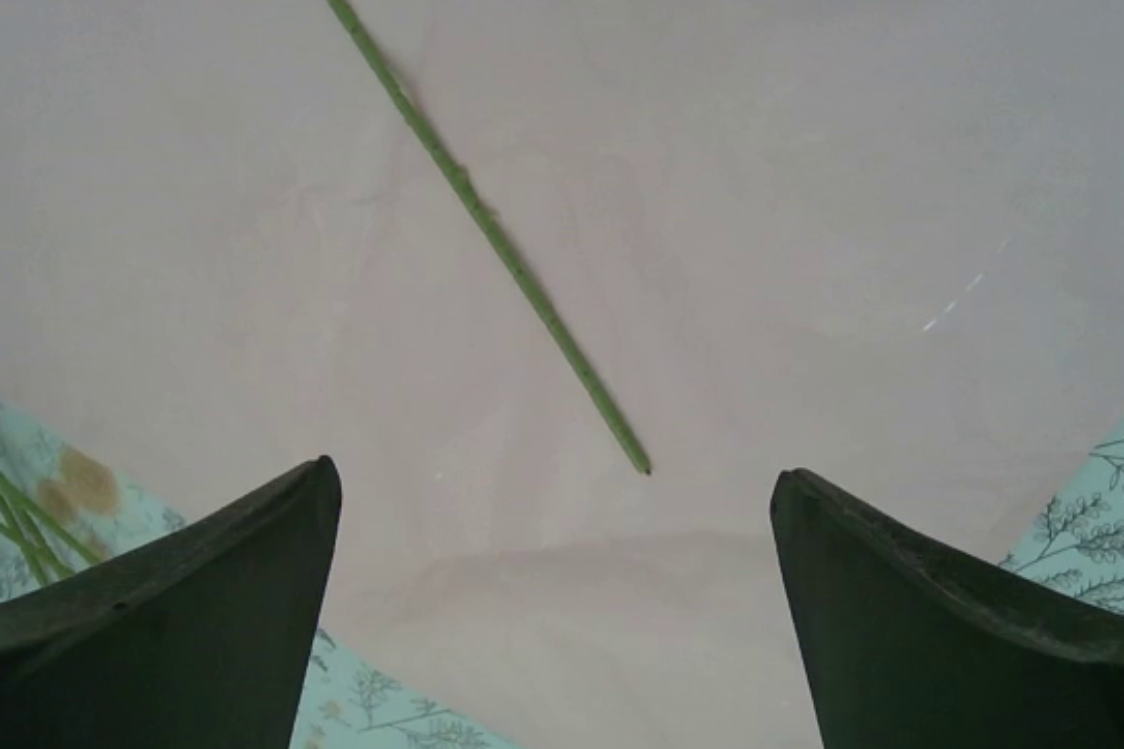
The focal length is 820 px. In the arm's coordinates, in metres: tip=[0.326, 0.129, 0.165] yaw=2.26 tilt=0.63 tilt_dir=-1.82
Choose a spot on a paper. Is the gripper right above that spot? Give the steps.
Paper: at (851, 164)
Going straight down, the gripper lands at: (737, 289)
Offset right in the image: about 0.032 m
Offset up in the image: about 0.044 m
Image right, in the arm's axes = (cos(yaw), sin(yaw)) = (cos(2.26), sin(2.26)) = (-0.636, 0.772)
Image up, in the arm's axes = (-sin(yaw), cos(yaw)) = (-0.772, -0.636)
Move = offset right * image right + offset up * image up = 0.032 * (-0.636, 0.772) + 0.044 * (-0.772, -0.636) = (-0.054, -0.003) m
Goal = tip + move = (0.326, 0.129) + (-0.054, -0.003) = (0.272, 0.126) m
Length of the move = sqrt((-0.054)^2 + (-0.003)^2) = 0.054 m
Lined up (within 0.02 m)? 0.054 >= 0.02, so no
